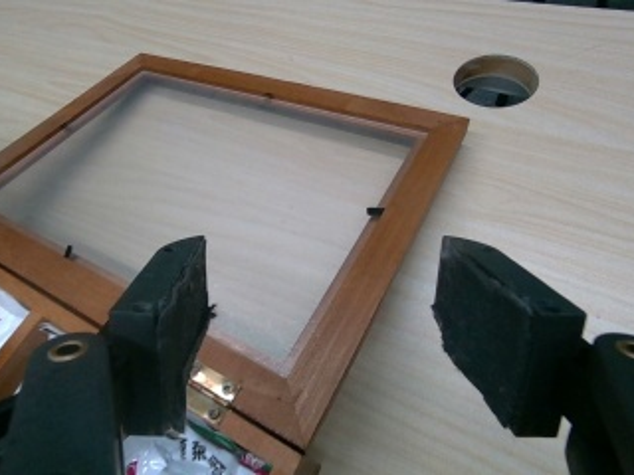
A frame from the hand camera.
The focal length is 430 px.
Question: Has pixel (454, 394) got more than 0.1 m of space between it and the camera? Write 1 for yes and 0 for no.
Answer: 1

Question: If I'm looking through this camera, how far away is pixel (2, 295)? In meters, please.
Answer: Approx. 0.193 m

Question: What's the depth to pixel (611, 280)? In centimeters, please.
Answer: Approx. 20.7 cm

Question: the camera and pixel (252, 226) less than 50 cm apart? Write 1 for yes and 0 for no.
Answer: 1

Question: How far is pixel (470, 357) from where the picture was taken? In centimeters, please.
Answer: Approx. 8.5 cm

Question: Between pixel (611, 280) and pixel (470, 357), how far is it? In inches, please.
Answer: Approx. 6.3 in

